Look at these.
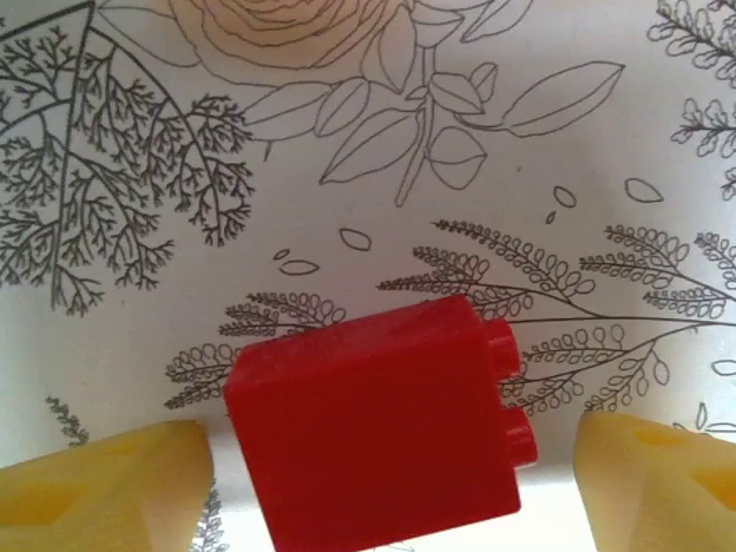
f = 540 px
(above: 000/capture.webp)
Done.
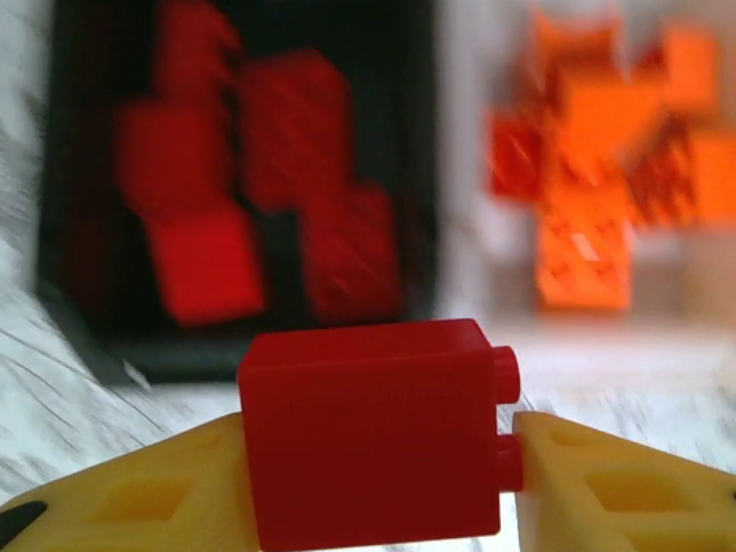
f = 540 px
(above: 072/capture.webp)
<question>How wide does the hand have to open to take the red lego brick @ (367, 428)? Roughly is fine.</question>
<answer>Approximately 0.04 m.</answer>
